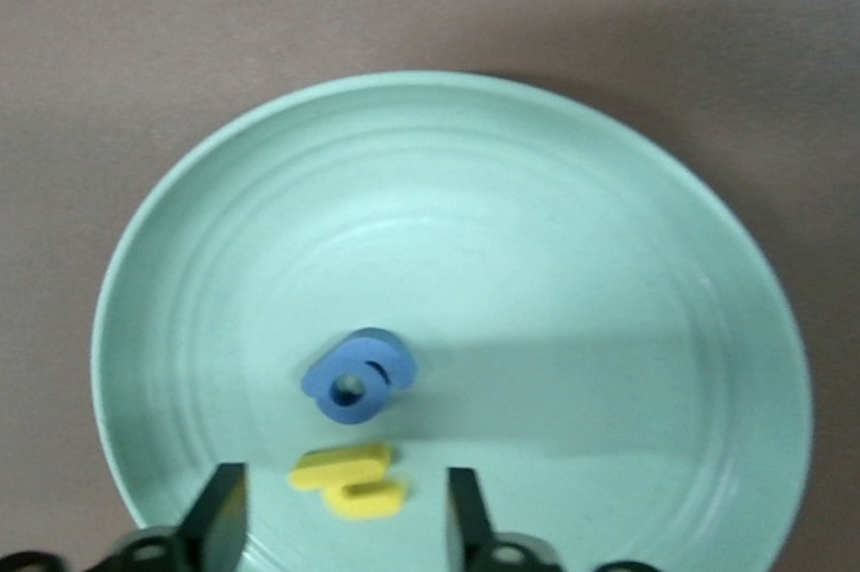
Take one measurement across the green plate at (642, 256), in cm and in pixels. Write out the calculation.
Physical size ≈ 19.4 cm
Edge pixels: (95, 409), (792, 314)
Apparent size = √((792 - 95)² + (409 - 314)²) = 703 px
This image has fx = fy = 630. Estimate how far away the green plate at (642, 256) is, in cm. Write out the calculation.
Depth = focal length · physical size / apparent size = 630 · 19.4 / 703 = 17.4 cm
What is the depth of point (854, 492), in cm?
18.4
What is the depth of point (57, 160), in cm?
20.2
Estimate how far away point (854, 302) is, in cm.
16.8
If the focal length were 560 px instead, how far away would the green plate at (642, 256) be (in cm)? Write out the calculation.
Depth = focal length · physical size / apparent size = 560 · 19.4 / 703 = 15.5 cm
